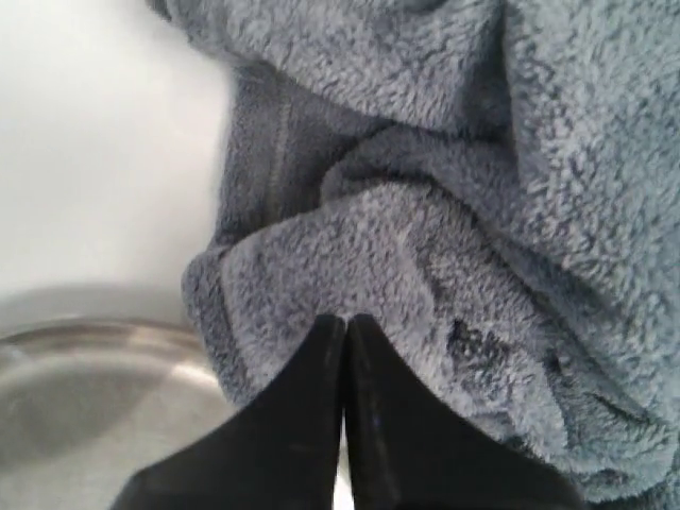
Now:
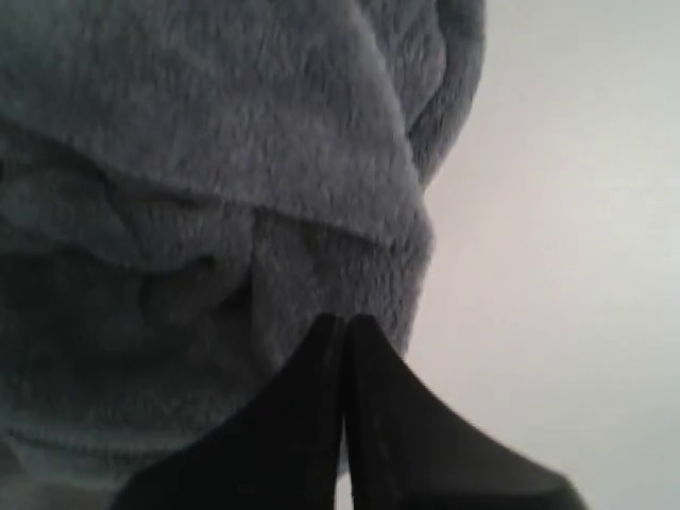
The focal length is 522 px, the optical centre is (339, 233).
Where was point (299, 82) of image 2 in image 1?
out of view
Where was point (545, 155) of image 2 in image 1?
out of view
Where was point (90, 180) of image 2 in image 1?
[547, 361]
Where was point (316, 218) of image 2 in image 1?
out of view
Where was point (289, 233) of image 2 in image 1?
out of view
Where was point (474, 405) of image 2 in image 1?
out of view
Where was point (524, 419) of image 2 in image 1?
out of view
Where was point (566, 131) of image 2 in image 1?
out of view
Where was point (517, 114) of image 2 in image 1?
out of view
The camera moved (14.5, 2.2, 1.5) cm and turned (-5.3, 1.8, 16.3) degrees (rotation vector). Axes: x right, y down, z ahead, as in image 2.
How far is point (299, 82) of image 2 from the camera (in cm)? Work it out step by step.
Same point in image 1: out of view, so can't triangulate
Depth by eye ≈ 13.3 cm
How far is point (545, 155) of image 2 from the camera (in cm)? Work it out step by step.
Same point in image 1: out of view, so can't triangulate
Depth by eye ≈ 19.1 cm
